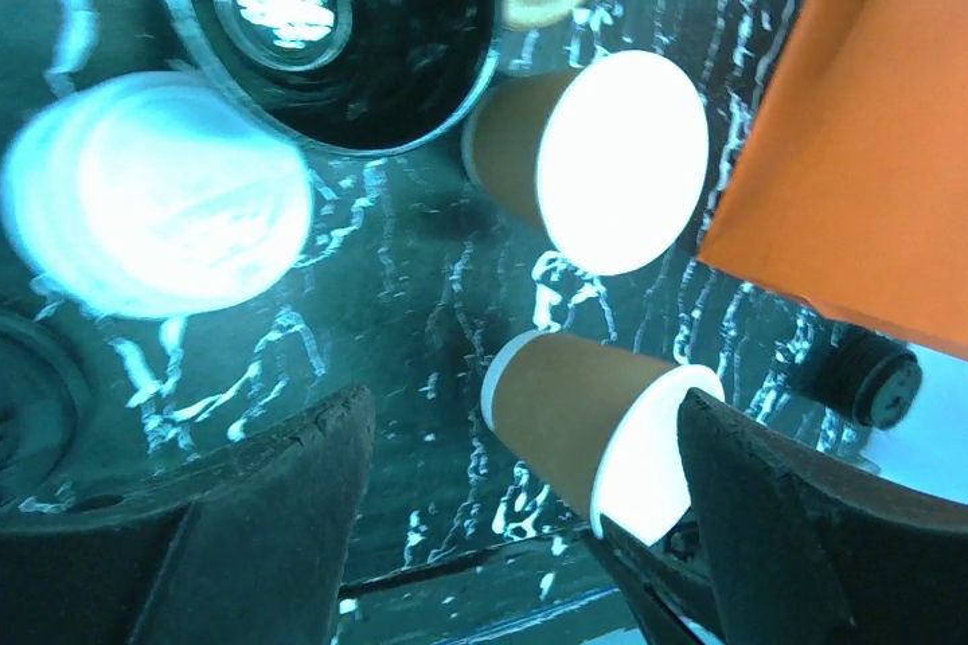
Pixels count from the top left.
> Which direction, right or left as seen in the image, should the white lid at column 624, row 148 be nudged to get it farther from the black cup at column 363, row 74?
right
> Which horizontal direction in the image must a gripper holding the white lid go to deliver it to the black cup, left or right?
left
